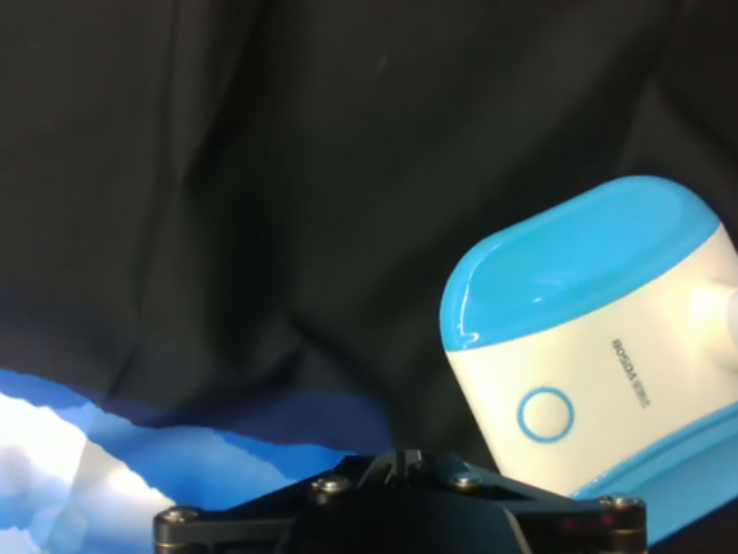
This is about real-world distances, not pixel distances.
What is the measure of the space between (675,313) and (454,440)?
0.125 meters

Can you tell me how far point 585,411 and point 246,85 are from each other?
0.738ft

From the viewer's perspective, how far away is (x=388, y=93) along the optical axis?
35.0 cm

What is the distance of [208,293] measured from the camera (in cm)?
33.4

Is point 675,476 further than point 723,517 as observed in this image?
No

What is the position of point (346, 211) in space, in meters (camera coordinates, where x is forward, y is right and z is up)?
(0.347, -0.011, 0.033)

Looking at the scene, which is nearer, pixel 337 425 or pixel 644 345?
pixel 644 345

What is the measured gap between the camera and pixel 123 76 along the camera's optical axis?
34.0 centimetres

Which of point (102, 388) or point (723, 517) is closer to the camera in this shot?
point (102, 388)

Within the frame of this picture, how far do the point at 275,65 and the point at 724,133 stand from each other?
0.781 feet

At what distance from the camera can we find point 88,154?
33.8 centimetres

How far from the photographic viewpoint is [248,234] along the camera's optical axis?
0.339 m

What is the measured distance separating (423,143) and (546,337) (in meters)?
0.115

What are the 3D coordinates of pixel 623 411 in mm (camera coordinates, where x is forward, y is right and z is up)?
(323, 120, -64)

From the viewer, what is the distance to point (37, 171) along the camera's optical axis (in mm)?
338

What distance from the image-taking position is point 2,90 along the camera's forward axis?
33.9 cm

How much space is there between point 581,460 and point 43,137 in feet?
0.970

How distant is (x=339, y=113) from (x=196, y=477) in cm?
19.0

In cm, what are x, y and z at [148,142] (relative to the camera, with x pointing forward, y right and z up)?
(33.8, -10.4, 6.4)

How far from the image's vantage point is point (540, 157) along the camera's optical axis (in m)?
0.355

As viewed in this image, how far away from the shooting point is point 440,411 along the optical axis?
349 millimetres
